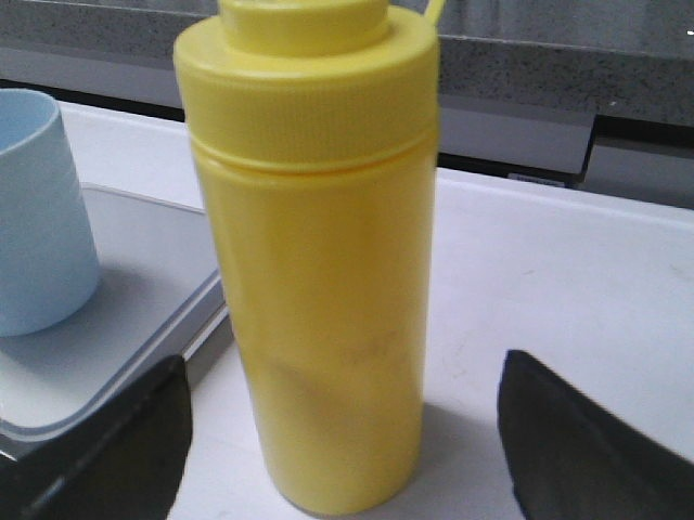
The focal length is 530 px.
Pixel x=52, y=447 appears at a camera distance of 3 inches.
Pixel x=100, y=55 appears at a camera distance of 19 inches.
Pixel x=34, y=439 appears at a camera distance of 7 inches.
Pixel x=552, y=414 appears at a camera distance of 4 inches.
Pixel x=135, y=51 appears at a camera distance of 18 inches.
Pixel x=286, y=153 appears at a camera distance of 4 inches.
